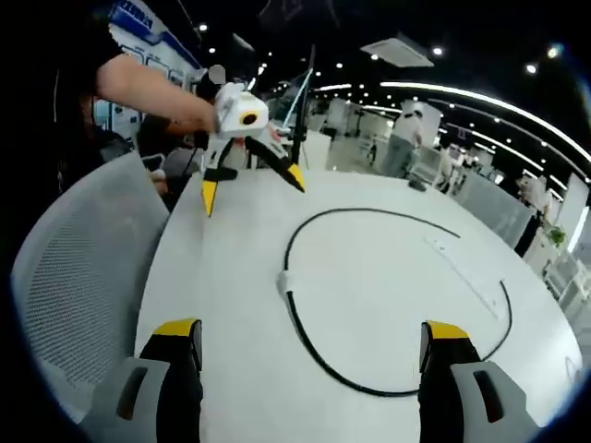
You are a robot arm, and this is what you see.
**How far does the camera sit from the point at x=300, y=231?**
Roughly 35.4 cm.

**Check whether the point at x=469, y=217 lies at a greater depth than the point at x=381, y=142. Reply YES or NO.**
NO.

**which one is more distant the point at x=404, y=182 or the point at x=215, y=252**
It would be the point at x=404, y=182.

